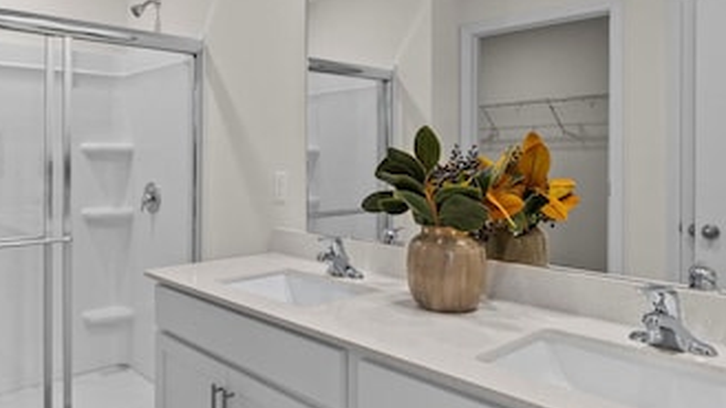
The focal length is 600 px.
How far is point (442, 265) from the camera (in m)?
1.422
